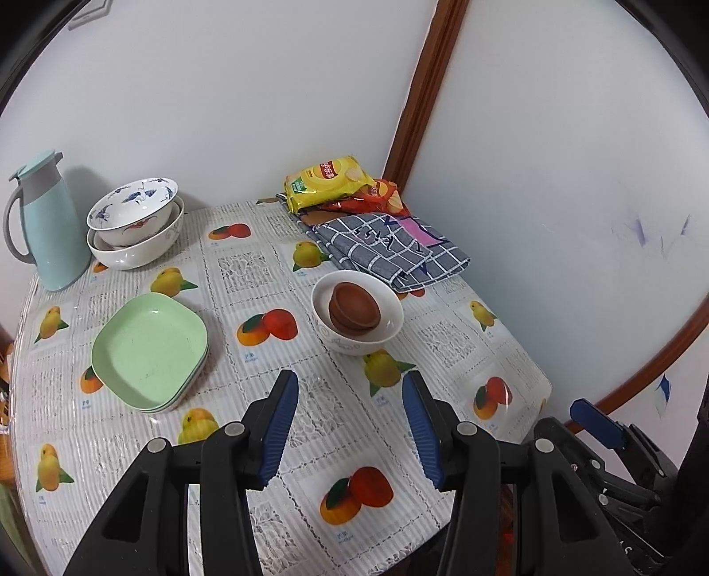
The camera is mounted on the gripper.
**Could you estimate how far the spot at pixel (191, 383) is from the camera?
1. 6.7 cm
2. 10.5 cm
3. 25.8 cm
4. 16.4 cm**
3

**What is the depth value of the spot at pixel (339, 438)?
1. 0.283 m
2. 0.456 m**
1

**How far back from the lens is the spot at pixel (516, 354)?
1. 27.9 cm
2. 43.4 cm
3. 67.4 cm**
2

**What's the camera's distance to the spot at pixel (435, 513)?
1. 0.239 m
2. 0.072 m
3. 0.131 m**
1

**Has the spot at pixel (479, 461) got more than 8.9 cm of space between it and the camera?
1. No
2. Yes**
1

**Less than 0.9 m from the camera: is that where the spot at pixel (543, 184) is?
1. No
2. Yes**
2

